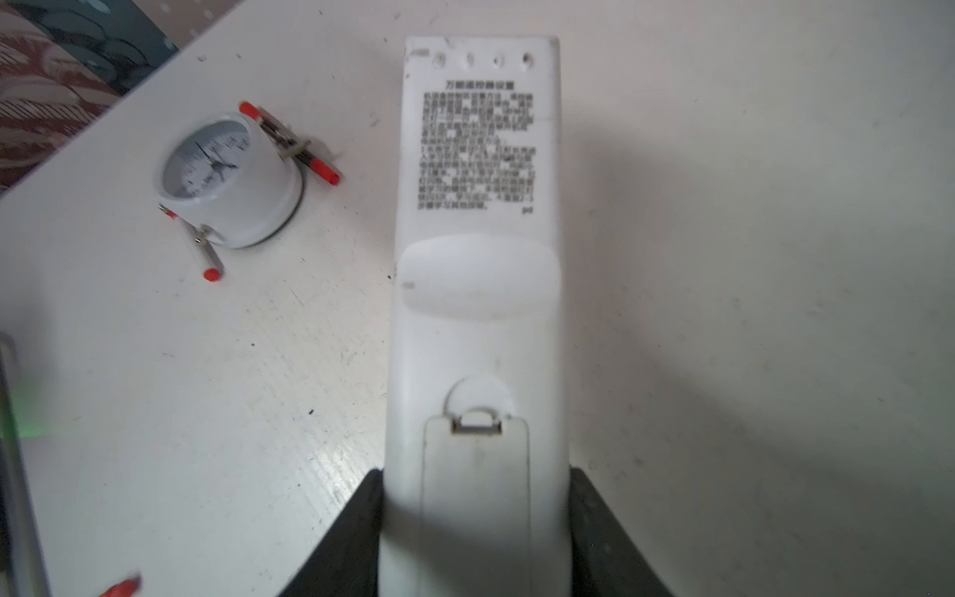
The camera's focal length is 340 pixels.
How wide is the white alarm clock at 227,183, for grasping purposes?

The physical width of the white alarm clock at 227,183 comes out to 91 millimeters.

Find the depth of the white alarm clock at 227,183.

The depth of the white alarm clock at 227,183 is 218 millimeters.

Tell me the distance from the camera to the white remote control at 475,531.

The estimated depth of the white remote control at 475,531 from the camera is 76 millimeters.

